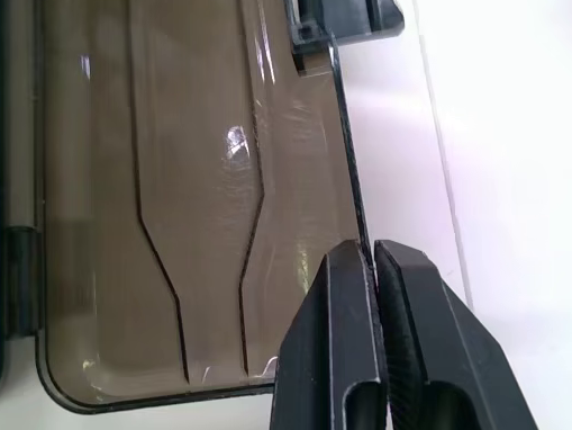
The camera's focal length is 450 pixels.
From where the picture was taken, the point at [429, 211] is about 191 millimetres away.
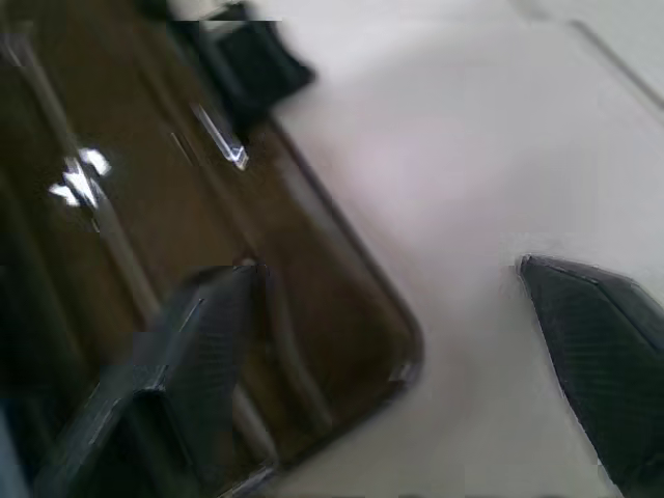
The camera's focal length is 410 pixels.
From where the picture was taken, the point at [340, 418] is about 89 millimetres away.
